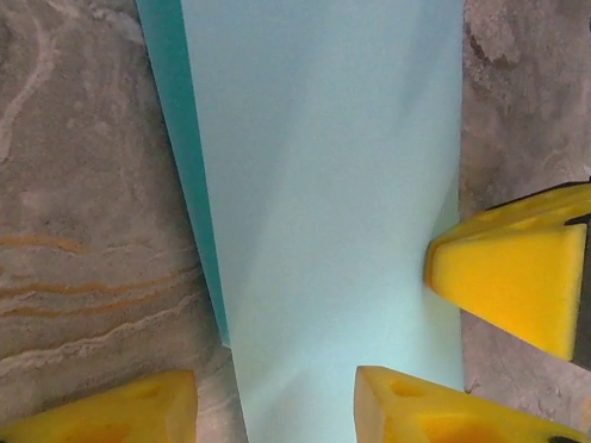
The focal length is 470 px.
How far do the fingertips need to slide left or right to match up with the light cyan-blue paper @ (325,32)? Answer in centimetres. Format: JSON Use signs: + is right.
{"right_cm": 1.1}
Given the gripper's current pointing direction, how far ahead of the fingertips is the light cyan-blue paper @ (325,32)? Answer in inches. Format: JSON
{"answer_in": 1.7}
